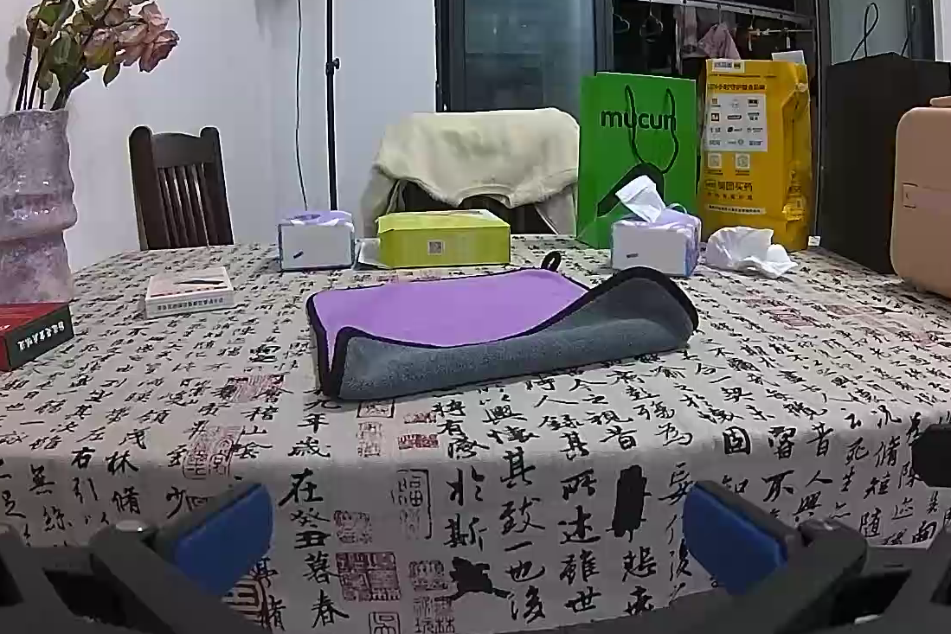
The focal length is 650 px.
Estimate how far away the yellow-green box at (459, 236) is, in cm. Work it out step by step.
Actual span: about 16.9 cm
Edges: (379, 240), (509, 235)
Apparent span = sqrt((509 - 379)^2 + (240 - 235)^2) = 130 px
Depth = focal length * actual span / apparent span = 650 * 16.9 / 130 = 84.5 cm
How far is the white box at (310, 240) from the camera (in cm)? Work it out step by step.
Actual span: about 10.0 cm
Edges: (279, 242), (354, 238)
Apparent span = sqrt((354 - 279)^2 + (242 - 238)^2) = 75 px
Depth = focal length * actual span / apparent span = 650 * 10.0 / 75 = 86.7 cm
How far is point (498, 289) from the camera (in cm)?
68.9
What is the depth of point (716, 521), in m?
0.122
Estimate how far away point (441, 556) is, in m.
0.349
